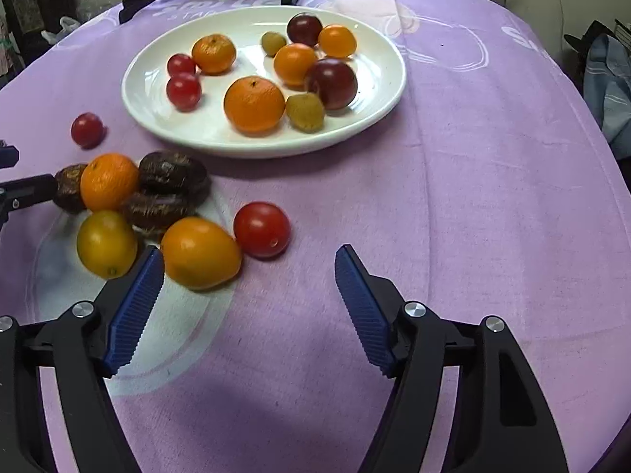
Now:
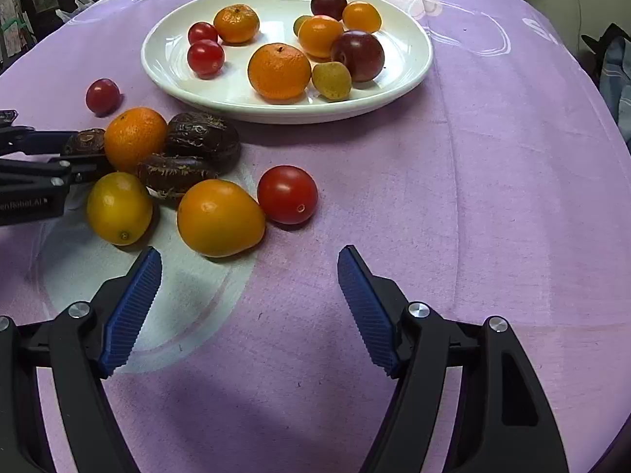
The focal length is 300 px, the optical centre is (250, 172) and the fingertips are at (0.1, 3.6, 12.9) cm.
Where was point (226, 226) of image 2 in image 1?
[205, 261]
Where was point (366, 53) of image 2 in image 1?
[339, 81]
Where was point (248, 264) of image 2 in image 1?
[227, 294]
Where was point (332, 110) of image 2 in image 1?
[305, 143]
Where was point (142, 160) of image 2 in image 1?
[125, 201]
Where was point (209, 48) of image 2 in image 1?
[186, 82]
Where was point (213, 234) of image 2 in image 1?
[194, 267]
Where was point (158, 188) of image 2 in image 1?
[142, 225]
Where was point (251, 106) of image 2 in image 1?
[225, 143]
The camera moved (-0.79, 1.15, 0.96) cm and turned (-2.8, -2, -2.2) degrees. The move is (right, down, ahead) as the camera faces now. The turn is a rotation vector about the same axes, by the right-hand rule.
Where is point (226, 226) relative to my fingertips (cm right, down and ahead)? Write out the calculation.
Match in image 1: (205, 261)
Lens distortion: too large to triangulate
Depth ≈ 12.7 cm
Right of the camera = (x − centre x) × depth / focal length = (226 − 250) × 12.7 / 300 = -1.0 cm
Down from the camera = (y − centre y) × depth / focal length = (226 − 172) × 12.7 / 300 = 2.3 cm
From the fingertips = (right, down, depth) − fingertips = (-1.0, 2.3, 12.7) − (0.1, 3.6, 12.9) = (-1.1, -1.3, -0.2) cm
Would the fingertips close on that exact spot? maybe
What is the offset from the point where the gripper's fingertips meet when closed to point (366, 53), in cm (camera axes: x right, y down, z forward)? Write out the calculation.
Match in image 1: (339, 81)
Lens distortion: too large to triangulate
Depth ≈ 18.9 cm
Right of the camera ≈ 8.2 cm
Down from the camera ≈ -8.4 cm
From the fingertips = (right, down, depth) − fingertips = (8.2, -8.4, 18.9) − (0.1, 3.6, 12.9) = (8.1, -12.0, 6.0) cm
Would the fingertips close on that exact spot? no
